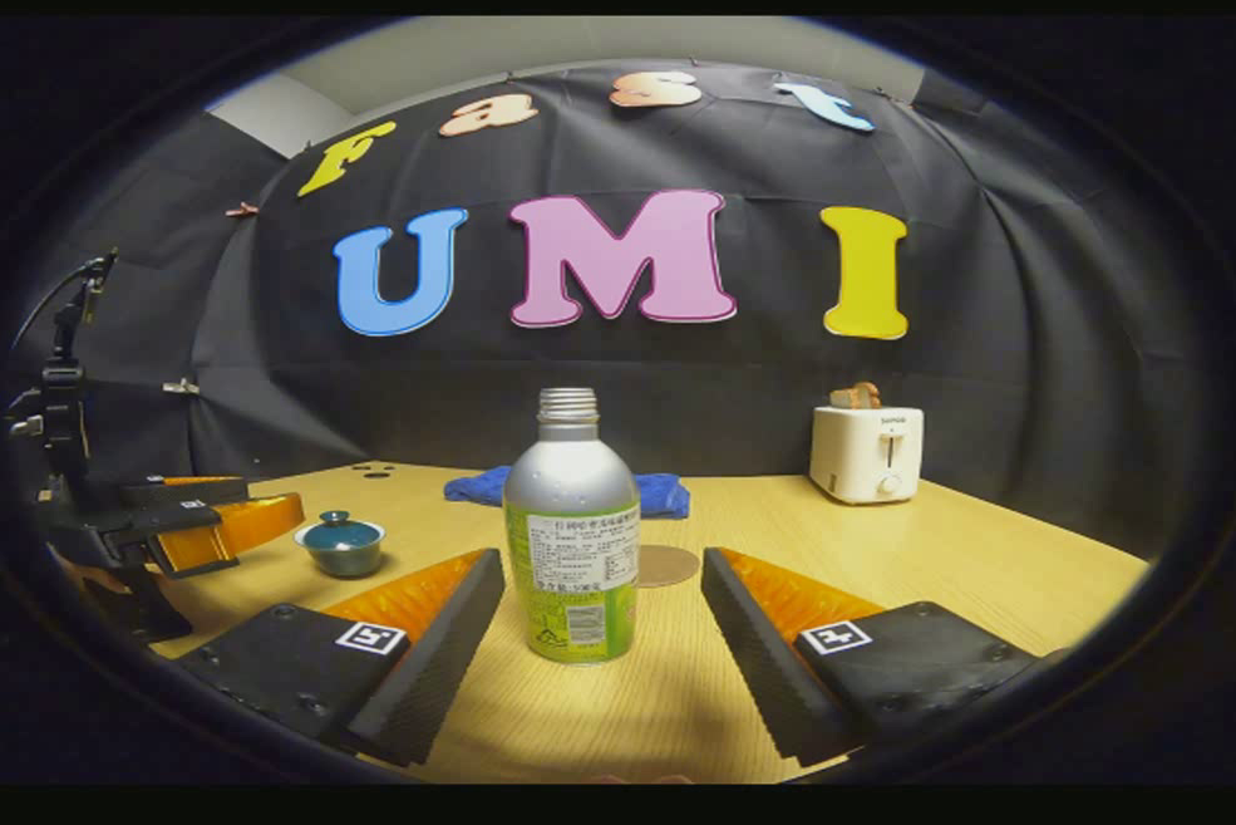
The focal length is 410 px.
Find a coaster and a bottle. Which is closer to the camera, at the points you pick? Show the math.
Coaster: pixel (670, 565), depth ≈ 35.7 cm
Bottle: pixel (570, 496), depth ≈ 18.5 cm
Comparison: 18.5 < 35.7
Closer: bottle
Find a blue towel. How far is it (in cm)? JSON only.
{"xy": [665, 496], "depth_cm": 52.1}
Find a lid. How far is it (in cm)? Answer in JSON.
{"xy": [341, 534], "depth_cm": 31.2}
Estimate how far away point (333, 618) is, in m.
0.08
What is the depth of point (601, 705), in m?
0.17
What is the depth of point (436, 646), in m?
0.08
